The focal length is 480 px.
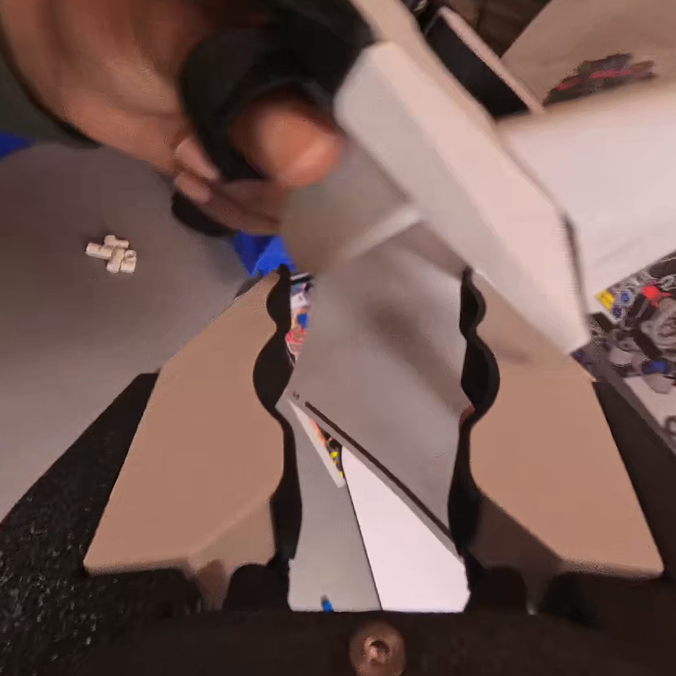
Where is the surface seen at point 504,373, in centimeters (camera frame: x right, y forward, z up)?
(3.4, 9.2, -0.7)

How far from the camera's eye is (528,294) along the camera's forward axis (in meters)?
0.083

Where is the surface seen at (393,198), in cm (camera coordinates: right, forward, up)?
(1.2, 9.6, 2.9)

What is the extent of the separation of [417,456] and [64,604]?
127 mm

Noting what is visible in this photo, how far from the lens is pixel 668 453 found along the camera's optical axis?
0.239ft

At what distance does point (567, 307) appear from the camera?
0.082 meters

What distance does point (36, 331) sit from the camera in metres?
0.330

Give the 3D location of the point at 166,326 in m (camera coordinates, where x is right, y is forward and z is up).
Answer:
(-0.119, 0.355, 0.010)

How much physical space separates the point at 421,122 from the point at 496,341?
47 mm

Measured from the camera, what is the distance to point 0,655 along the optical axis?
0.058 meters

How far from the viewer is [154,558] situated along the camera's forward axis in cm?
6.6

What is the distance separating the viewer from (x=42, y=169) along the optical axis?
15.09 inches

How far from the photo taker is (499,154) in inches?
3.21

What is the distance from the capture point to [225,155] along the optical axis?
0.115 metres
